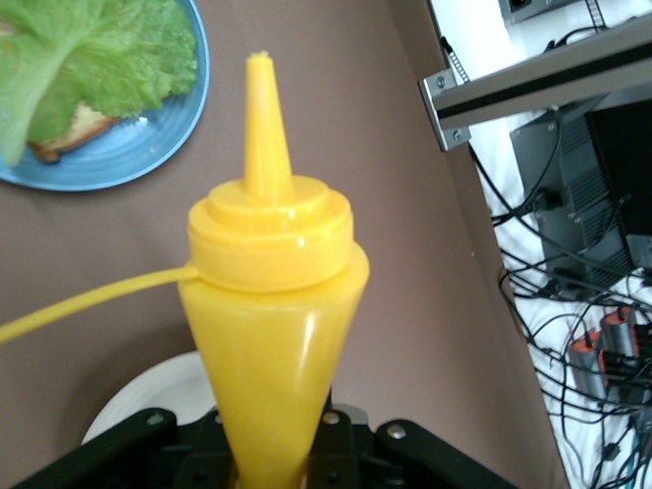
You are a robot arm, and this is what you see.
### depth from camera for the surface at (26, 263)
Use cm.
28.8 centimetres

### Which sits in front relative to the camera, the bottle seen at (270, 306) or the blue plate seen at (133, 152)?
The bottle

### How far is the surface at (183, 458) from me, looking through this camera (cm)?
9.9 centimetres

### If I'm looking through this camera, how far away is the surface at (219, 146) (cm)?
33.8 centimetres

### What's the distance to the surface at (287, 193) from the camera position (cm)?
8.2 centimetres

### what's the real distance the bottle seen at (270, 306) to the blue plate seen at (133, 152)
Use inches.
10.9 inches

